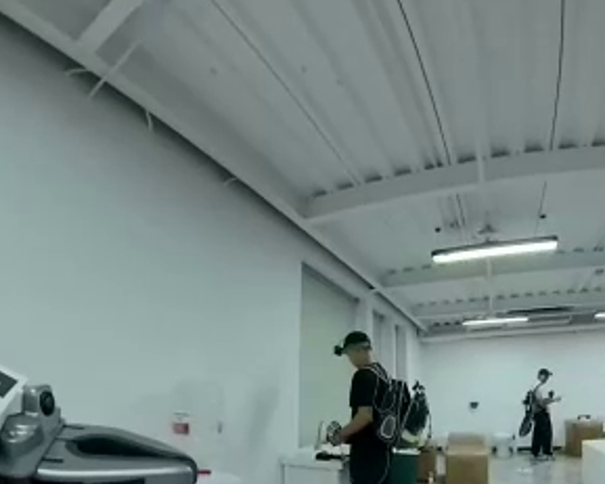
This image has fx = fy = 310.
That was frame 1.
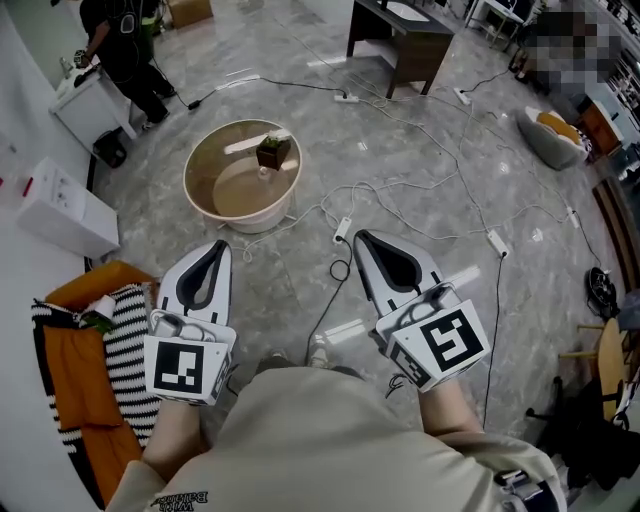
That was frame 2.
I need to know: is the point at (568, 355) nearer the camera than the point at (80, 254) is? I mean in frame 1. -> nope
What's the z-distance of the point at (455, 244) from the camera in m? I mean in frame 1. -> 3.45
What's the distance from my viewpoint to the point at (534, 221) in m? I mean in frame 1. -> 2.80
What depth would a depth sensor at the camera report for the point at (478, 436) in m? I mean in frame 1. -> 3.71
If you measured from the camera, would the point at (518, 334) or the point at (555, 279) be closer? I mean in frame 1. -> point at (555, 279)
